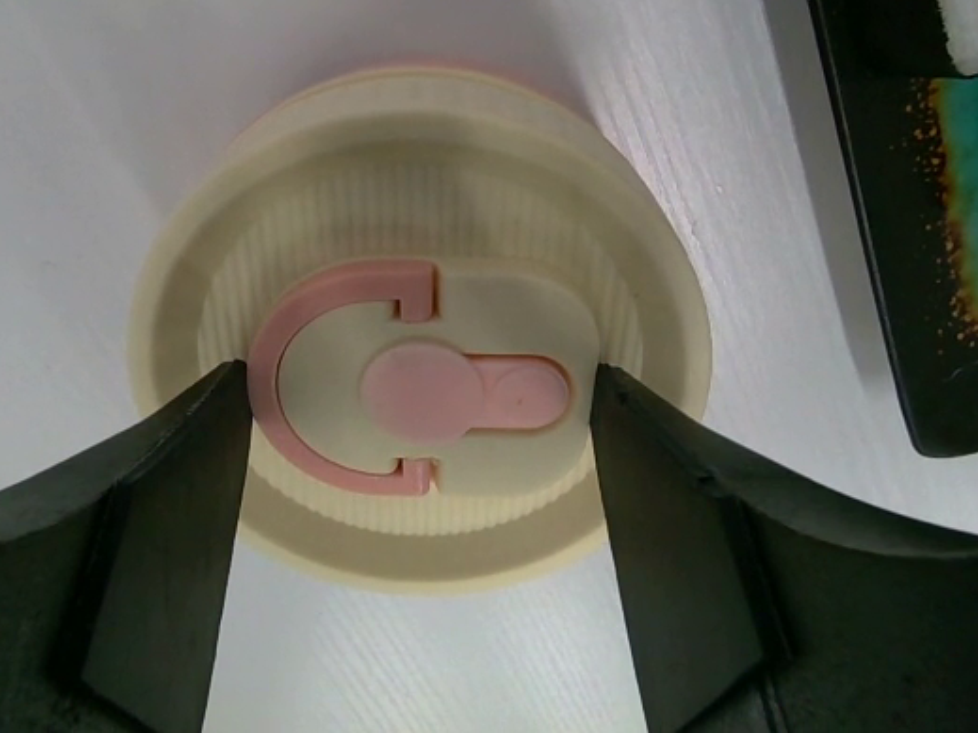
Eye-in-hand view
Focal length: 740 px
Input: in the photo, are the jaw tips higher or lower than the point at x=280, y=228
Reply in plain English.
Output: The jaw tips are lower in the photo.
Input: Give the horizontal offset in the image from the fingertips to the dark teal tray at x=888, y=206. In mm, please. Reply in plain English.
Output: Seen from the wrist camera, the dark teal tray at x=888, y=206 is offset from the fingertips by 107 millimetres right.
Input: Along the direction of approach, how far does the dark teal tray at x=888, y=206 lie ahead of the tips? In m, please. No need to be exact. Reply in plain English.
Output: Ignoring sideways offset, the dark teal tray at x=888, y=206 is ahead of the fingertips along the approach axis by 0.04 metres.
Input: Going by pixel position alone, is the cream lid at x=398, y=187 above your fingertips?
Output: Yes.
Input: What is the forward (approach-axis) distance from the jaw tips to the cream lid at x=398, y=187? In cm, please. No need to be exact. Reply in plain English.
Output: The fingertips would draw level with the cream lid at x=398, y=187 after a forward move of 2 centimetres.
